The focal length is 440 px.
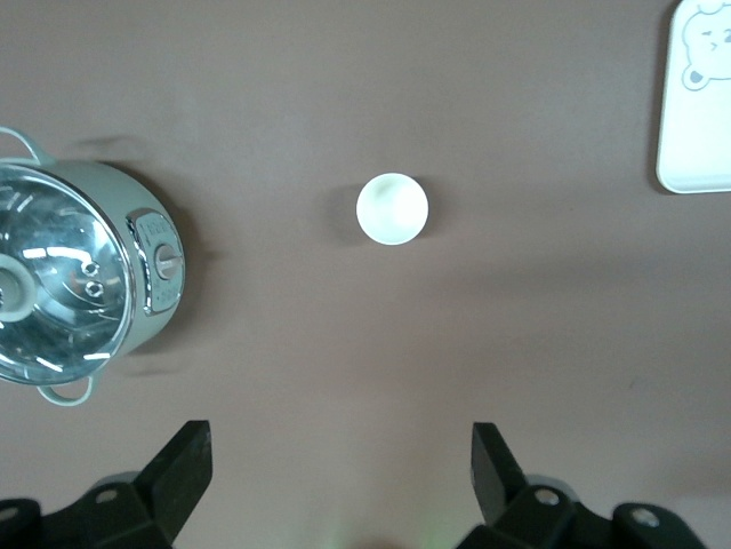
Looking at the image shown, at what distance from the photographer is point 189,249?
1.921ft

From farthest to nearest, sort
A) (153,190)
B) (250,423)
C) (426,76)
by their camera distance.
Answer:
(250,423), (153,190), (426,76)

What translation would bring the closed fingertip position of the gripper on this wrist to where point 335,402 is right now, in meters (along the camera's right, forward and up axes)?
(-0.038, 0.463, -0.111)

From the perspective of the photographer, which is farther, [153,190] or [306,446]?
[306,446]

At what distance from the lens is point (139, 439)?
658 mm

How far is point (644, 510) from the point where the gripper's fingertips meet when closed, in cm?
9.8

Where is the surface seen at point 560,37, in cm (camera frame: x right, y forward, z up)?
(22.0, 50.4, 27.8)

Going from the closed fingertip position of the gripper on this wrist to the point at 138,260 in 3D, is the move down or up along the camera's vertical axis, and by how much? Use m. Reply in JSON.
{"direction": "up", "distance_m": 0.083}

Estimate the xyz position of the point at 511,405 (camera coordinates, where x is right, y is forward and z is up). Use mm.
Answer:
(198, 614, -175)

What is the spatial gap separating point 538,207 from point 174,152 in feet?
1.519

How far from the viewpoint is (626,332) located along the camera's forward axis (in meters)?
0.582

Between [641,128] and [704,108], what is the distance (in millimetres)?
69

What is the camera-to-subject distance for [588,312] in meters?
0.578

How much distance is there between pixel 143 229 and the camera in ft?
1.569

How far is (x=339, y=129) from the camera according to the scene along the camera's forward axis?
21.30 inches

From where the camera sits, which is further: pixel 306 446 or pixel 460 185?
pixel 306 446

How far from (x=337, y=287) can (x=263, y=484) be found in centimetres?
33.1

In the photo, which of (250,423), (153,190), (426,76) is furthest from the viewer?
(250,423)

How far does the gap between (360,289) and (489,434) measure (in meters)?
0.451

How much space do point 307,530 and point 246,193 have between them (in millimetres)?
514

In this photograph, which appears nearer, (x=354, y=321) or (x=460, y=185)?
(x=460, y=185)

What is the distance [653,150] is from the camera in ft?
1.730

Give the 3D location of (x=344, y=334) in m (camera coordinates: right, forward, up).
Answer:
(-0.034, 0.603, -0.075)

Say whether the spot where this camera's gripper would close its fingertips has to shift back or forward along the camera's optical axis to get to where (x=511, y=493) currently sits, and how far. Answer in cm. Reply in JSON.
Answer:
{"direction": "back", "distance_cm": 5.1}

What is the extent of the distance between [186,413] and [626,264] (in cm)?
63.8

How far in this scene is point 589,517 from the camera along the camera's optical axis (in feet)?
0.350

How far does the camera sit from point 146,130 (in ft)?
1.810
